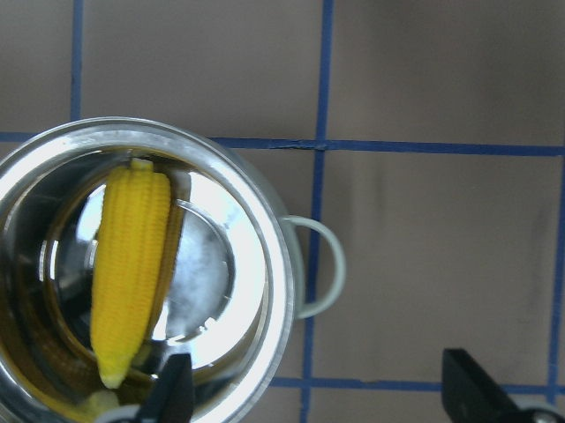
Of the point at (56, 196) and the point at (33, 129), the more distant from the viewpoint is the point at (33, 129).
The vector from the point at (56, 196) to the point at (190, 104) has a length of 15 cm.
The range from the camera to the point at (93, 263) is 36 cm.
The depth at the point at (87, 347) is 34 cm.
The depth at the point at (190, 104) is 40 cm.
In camera coordinates, the point at (350, 137) has a depth of 39 cm.
The estimated depth of the point at (416, 282) from the camera is 40 cm.
